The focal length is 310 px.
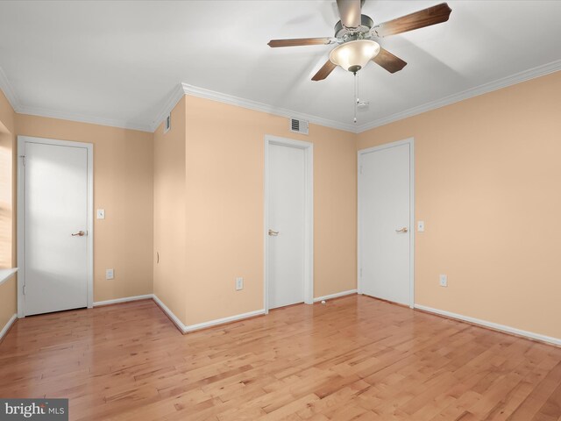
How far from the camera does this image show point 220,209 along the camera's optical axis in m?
3.24

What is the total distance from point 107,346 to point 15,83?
8.52ft

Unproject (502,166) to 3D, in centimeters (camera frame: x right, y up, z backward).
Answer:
(215, 43, -296)

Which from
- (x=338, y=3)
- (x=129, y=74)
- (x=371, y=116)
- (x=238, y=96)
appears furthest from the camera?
(x=371, y=116)

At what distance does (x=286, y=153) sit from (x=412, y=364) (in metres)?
2.60

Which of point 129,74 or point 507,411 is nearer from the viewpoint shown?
point 507,411

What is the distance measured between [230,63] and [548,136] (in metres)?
2.84

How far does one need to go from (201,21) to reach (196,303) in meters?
2.45

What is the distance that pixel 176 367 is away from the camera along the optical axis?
2316mm

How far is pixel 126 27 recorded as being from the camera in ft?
6.82

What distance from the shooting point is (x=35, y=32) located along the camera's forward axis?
83.1 inches

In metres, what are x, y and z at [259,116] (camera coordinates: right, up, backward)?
(-0.25, 1.09, -3.54)

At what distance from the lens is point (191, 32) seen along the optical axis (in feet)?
7.06

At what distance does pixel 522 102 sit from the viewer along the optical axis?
284 centimetres

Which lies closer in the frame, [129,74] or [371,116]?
[129,74]

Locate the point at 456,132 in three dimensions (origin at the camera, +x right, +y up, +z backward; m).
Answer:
(1.91, 0.85, -3.32)

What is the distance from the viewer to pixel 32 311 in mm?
3506

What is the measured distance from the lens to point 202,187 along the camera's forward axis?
3.12m

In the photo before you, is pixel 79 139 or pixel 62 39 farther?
pixel 79 139

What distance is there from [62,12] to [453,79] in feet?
10.4

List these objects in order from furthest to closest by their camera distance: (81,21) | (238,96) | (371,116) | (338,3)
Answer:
(371,116), (238,96), (81,21), (338,3)

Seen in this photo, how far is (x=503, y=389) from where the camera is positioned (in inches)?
79.2

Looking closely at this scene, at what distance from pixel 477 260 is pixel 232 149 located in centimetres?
281
